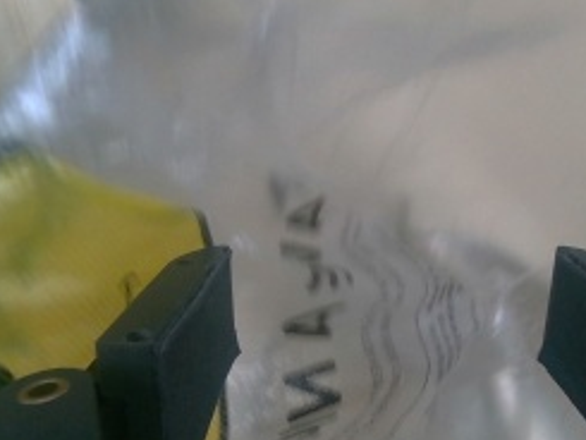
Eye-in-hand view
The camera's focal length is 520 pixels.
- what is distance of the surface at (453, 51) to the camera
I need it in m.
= 0.25
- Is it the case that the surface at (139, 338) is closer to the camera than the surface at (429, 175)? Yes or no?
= Yes
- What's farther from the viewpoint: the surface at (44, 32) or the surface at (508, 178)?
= surface at (44, 32)
